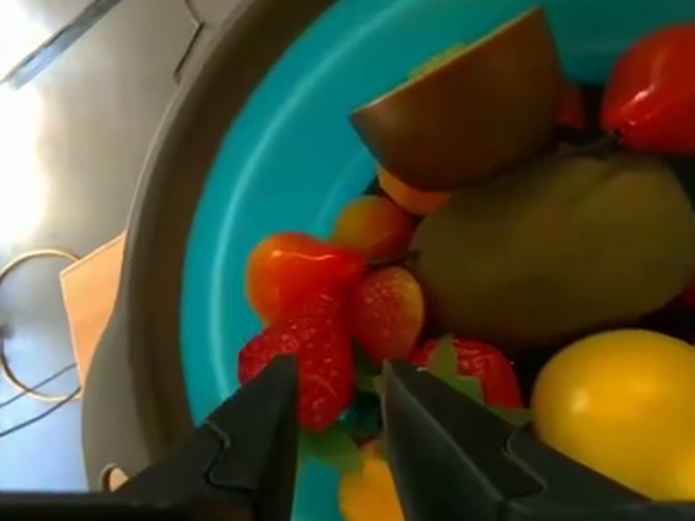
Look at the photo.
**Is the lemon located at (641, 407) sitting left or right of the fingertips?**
Looks like right.

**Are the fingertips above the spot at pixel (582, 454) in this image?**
Yes.

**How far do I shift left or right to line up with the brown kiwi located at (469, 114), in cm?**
Roughly 3.0cm right for the brown kiwi located at (469, 114).

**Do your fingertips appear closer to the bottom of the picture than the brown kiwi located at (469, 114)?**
Yes.

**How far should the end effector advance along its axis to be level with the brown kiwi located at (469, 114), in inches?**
That'd be 1.3in.

